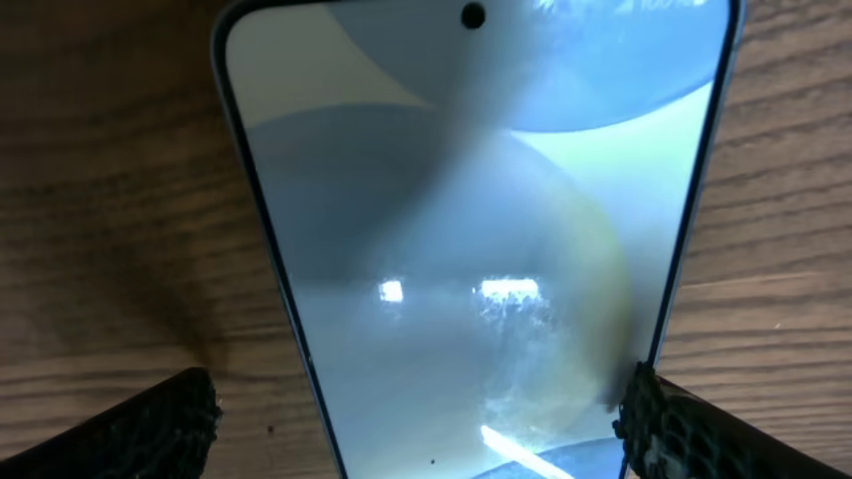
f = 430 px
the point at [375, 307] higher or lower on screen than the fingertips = Higher.
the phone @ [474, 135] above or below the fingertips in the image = Above.
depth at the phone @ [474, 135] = 3 inches.
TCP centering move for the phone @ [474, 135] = 0 inches right, then 2 inches up.
